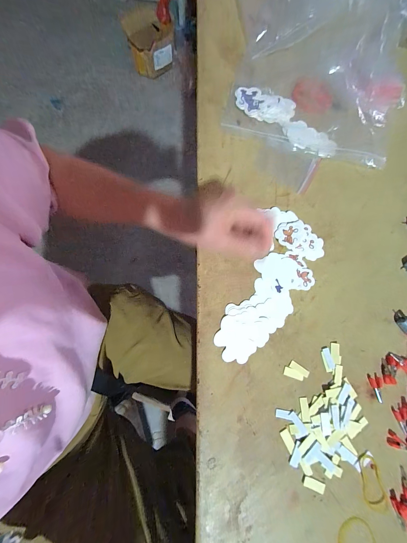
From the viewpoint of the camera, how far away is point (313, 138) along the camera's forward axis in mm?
410

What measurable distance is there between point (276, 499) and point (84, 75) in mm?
2021

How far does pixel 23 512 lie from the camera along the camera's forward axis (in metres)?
0.321

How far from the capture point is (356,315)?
0.318 meters

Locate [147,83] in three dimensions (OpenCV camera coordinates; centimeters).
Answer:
(-34.0, -114.8, 141.8)

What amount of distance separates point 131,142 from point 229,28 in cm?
92.2

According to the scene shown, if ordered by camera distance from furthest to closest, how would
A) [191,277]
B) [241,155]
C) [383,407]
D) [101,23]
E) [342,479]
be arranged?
[101,23] > [191,277] > [241,155] > [383,407] > [342,479]

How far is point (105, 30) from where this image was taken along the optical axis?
137.0 centimetres

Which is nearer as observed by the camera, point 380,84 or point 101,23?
point 380,84

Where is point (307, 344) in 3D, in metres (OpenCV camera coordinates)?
(0.151, 0.108, 0.303)

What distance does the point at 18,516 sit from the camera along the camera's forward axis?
317 millimetres

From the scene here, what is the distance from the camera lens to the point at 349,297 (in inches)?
12.87

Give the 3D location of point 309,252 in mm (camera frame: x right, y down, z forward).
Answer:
(169, -27, 340)

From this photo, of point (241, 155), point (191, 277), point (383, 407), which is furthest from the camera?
point (191, 277)

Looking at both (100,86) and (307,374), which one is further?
(100,86)

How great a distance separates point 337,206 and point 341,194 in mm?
25

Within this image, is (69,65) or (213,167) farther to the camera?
(69,65)

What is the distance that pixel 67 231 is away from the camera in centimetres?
106.9

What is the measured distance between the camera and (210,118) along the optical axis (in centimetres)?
40.5

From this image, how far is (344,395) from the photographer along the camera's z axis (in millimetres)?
279

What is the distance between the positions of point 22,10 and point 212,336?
2.228 meters

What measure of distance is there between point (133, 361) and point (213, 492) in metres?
0.224

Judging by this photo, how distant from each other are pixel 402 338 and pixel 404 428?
4.73 inches
